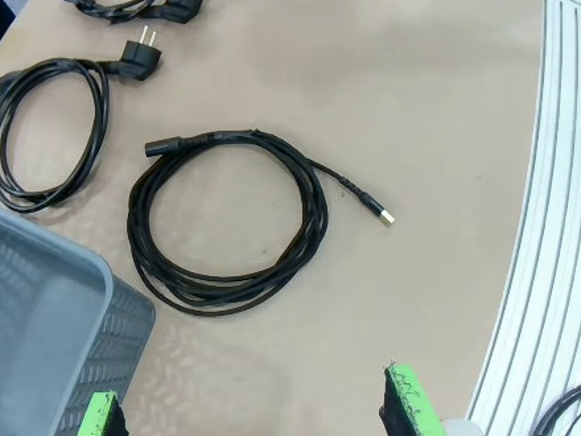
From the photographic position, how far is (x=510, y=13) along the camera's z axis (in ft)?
1.546

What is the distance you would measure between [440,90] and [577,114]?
12.41 inches

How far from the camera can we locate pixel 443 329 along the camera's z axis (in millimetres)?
380

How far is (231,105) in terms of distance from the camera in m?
0.438

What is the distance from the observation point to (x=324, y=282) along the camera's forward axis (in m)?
0.391

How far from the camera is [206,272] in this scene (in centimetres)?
39.4

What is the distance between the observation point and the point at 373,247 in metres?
0.399

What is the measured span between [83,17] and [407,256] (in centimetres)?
42.8

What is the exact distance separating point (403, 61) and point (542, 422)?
0.444 meters

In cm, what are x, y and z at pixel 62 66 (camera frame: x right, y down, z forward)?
(-23.0, -15.9, 43.5)

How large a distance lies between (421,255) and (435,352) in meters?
0.082

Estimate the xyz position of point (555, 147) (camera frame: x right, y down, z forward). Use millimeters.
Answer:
(365, -100, 584)

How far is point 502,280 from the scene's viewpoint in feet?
1.282

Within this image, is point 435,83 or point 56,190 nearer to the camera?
point 56,190

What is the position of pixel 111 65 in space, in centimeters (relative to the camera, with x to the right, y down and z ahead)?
(-17.4, -15.3, 43.4)

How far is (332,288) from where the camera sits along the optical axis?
1.278 feet

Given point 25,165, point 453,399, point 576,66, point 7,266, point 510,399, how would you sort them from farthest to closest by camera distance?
point 576,66
point 510,399
point 25,165
point 7,266
point 453,399

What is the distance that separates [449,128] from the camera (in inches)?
16.92

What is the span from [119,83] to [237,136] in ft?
0.473

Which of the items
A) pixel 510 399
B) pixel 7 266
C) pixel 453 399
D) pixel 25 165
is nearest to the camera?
pixel 453 399

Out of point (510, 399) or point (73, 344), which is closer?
point (73, 344)

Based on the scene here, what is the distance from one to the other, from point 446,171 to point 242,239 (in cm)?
19.3

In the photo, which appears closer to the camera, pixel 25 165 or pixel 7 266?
pixel 7 266
